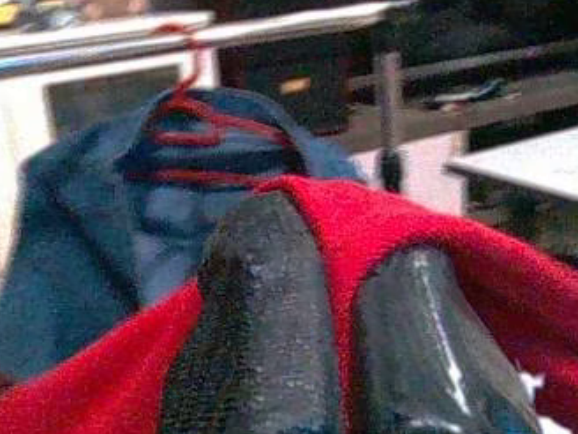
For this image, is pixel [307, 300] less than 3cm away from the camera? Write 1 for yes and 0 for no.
0
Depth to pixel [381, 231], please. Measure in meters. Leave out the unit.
0.077
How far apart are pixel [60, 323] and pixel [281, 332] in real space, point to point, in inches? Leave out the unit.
26.4
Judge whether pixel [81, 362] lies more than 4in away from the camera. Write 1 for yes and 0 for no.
1
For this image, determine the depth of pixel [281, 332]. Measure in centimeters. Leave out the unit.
6.5
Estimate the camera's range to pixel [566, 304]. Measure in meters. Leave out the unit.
0.094
